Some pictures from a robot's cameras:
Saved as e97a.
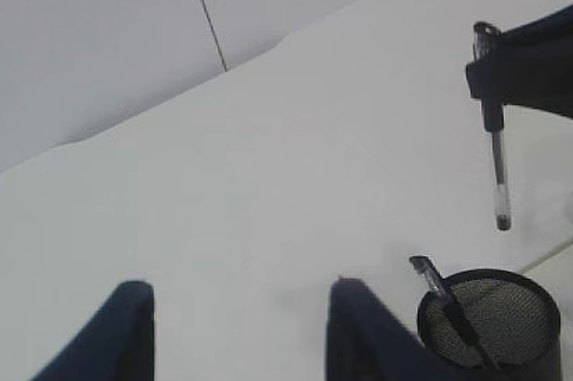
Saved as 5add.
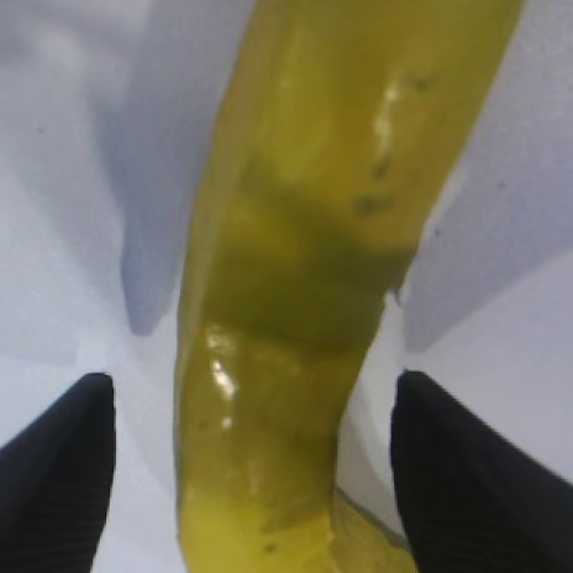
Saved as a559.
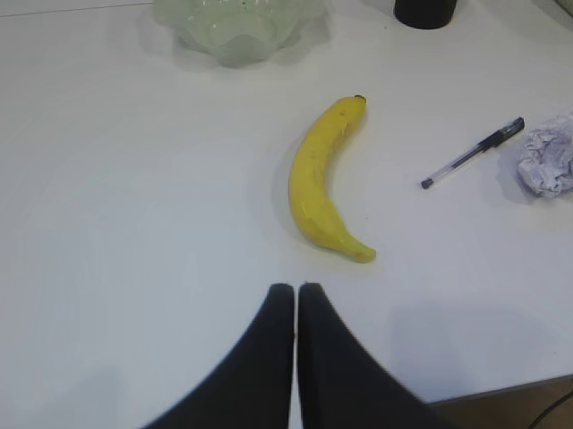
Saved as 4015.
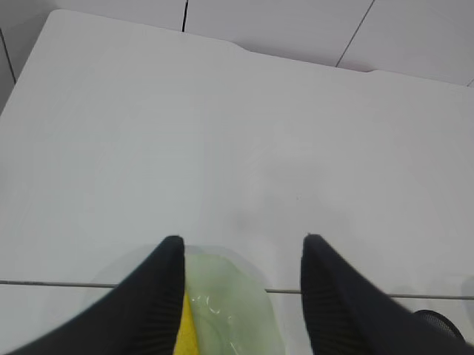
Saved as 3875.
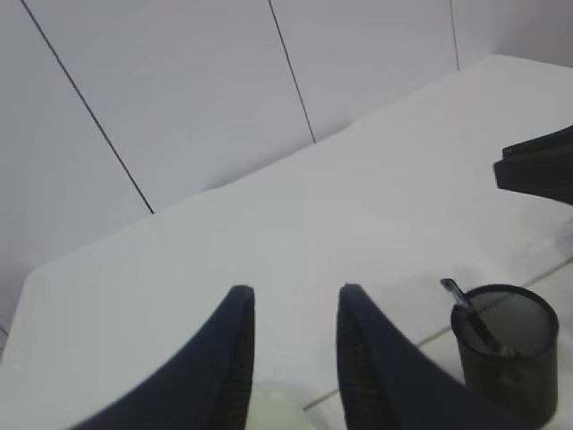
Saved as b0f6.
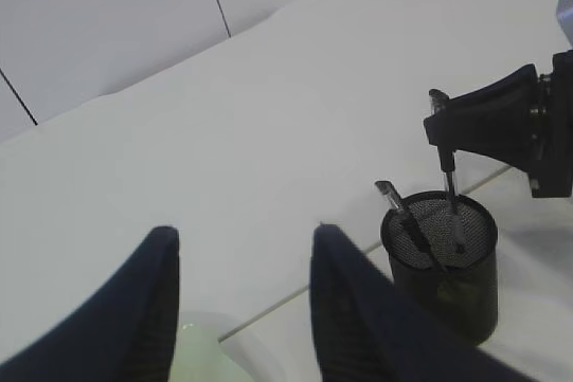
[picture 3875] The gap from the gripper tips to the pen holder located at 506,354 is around 34.5 cm.
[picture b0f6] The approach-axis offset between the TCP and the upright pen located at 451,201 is 27.2 cm.
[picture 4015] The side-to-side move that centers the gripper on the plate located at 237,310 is 0.4 cm to the left.
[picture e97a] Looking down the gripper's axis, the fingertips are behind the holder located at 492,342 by 27.5 cm.
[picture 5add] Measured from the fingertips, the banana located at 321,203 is 6.1 cm away.
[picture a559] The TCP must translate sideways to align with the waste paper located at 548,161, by 24.2 cm to the right.
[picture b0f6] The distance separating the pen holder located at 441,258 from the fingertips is 35.9 cm.
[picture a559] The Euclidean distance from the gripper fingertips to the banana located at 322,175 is 28.1 cm.
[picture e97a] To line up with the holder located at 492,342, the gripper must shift right.
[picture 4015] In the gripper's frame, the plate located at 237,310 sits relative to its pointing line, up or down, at 28.1 cm down.
